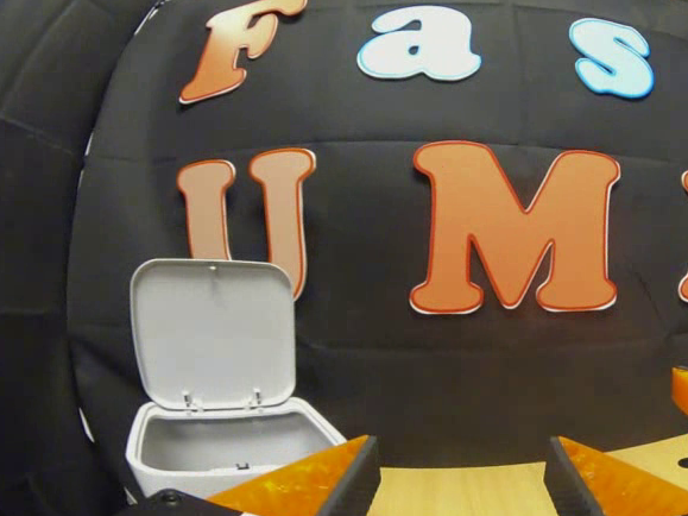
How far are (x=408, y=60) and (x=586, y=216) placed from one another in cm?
50.6

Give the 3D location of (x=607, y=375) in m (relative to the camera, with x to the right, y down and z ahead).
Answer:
(0.480, 0.261, 0.557)

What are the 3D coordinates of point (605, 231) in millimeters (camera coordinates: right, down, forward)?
(452, -56, 549)

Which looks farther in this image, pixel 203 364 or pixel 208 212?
pixel 208 212

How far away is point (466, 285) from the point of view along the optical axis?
0.61 meters

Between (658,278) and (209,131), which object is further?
(209,131)

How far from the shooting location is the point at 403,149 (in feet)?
2.06

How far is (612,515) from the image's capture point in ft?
0.20

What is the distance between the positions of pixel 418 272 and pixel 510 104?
398 mm

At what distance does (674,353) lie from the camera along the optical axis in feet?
1.71

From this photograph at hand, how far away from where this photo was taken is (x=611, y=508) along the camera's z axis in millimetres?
63

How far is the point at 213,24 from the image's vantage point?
2.760 ft

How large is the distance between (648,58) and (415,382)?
927 millimetres

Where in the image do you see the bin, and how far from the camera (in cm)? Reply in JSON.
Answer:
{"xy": [201, 436], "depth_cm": 47.6}

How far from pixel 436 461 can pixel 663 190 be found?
2.517 feet

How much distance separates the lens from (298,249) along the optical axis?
0.68 meters

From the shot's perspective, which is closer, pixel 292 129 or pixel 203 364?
pixel 203 364

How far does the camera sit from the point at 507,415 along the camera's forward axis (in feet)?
2.00
